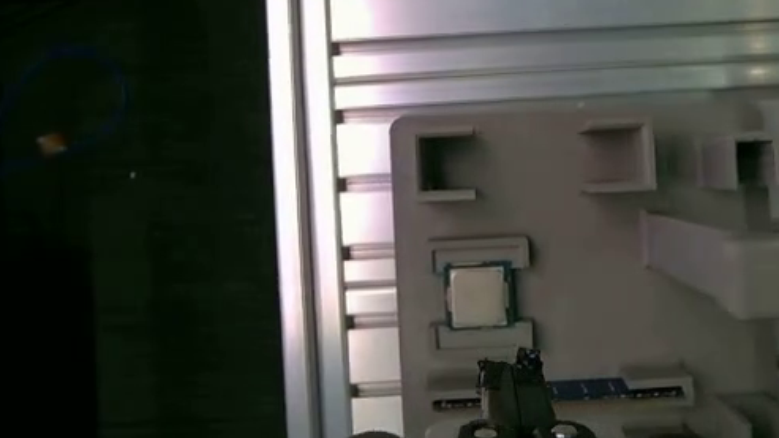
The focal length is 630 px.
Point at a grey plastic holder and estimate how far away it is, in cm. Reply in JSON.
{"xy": [754, 275], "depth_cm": 22.1}
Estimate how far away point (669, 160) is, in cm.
36.4
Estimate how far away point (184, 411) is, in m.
1.192
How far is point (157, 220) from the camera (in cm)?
120.2
